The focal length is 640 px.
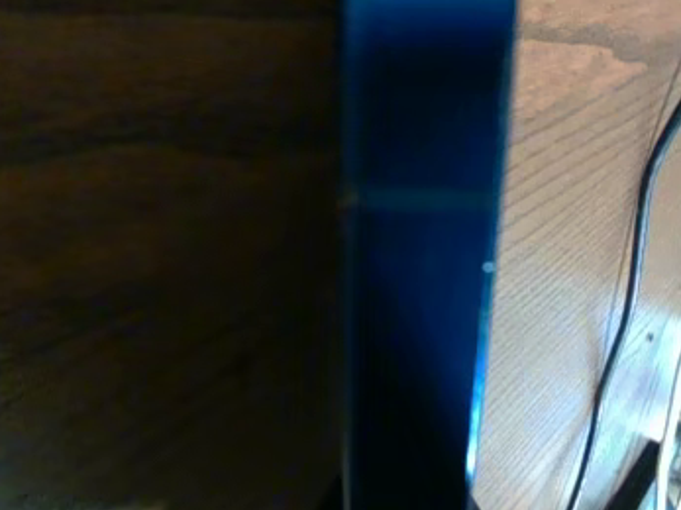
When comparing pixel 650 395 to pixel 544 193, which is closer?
pixel 544 193

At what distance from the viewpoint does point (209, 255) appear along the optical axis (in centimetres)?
8.5

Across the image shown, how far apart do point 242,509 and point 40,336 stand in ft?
0.174

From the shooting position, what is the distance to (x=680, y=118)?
9.48 inches

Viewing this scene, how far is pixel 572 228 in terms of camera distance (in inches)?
7.67

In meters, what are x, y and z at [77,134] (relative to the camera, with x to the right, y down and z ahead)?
(-0.027, -0.012, 0.068)

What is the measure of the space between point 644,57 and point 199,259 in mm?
169

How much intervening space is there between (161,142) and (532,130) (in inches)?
3.96

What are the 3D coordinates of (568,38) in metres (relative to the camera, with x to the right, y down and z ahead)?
(0.053, -0.051, 0.147)

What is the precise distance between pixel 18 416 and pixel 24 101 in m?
0.034

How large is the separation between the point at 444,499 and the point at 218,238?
45mm

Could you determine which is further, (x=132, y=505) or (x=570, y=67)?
(x=570, y=67)

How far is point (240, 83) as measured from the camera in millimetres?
81

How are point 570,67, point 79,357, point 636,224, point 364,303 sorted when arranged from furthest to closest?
1. point 636,224
2. point 570,67
3. point 79,357
4. point 364,303

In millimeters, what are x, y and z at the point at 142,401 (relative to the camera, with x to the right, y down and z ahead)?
(-25, 19, 84)

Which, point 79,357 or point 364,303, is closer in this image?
point 364,303

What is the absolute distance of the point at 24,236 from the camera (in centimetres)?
6.7

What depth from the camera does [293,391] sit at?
108 mm

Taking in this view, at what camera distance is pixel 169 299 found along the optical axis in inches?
3.26

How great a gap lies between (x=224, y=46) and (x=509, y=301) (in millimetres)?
119

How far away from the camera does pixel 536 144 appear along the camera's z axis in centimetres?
15.3

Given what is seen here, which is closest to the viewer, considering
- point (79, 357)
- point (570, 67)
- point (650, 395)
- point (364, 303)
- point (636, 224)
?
point (364, 303)

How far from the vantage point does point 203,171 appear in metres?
0.081
